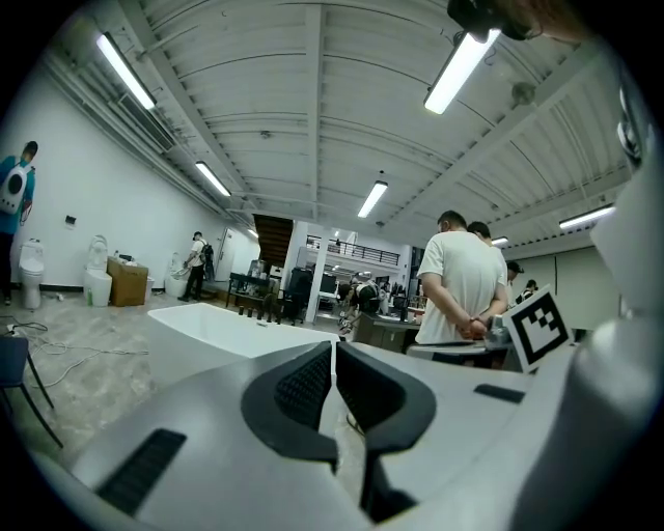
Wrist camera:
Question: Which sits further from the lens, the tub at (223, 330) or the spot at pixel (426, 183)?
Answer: The spot at pixel (426, 183).

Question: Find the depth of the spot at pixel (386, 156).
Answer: About 193 cm.

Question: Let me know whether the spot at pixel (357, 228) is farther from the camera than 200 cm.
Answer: Yes.

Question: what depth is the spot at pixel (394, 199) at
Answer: About 300 cm.

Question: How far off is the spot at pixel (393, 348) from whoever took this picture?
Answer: About 207 cm.

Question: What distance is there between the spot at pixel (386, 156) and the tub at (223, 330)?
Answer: About 299 cm.

